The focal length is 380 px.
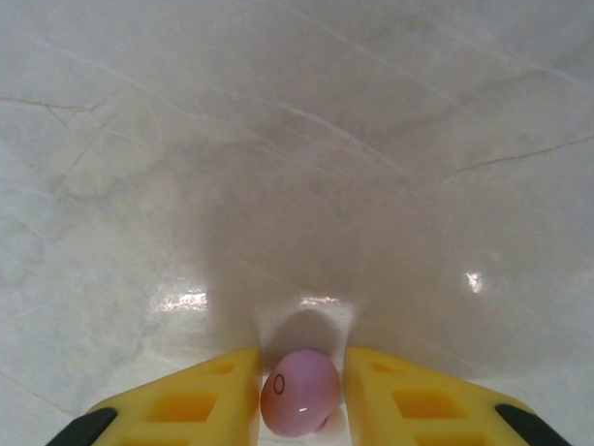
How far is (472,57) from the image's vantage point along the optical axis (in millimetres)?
61

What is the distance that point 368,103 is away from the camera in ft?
0.216

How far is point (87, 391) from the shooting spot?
0.105 meters

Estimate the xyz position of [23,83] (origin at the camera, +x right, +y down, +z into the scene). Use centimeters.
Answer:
(-5.1, -2.6, 7.0)

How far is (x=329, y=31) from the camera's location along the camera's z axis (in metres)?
0.062

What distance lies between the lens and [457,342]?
8.5 cm

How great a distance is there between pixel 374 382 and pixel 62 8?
8.6 cm

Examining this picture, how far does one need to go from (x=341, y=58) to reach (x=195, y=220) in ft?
0.138

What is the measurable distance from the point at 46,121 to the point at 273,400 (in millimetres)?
74

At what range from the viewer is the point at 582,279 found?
2.98 inches

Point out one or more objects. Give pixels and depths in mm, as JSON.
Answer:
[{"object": "lilac earbud", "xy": [299, 391], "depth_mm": 81}]

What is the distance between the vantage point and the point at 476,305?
0.081 m

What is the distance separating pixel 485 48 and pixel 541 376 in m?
0.073

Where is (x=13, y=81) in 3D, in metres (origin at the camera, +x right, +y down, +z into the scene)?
(-0.053, -0.026, 0.070)

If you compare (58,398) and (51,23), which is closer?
(51,23)

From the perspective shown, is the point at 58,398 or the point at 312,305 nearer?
the point at 312,305

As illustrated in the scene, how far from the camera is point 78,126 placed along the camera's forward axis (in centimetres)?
7.3

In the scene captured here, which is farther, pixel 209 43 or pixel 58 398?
pixel 58 398
